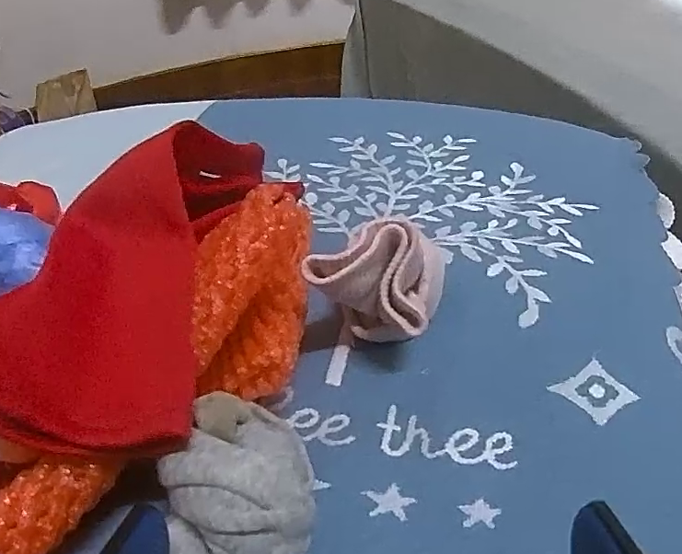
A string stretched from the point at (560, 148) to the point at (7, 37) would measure 208.2 centimeters.
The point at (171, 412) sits 12.8 centimeters from the camera.
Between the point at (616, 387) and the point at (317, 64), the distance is 205.7 centimeters.
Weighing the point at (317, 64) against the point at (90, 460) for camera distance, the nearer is the point at (90, 460).
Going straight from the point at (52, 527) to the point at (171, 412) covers 4.8 centimeters.
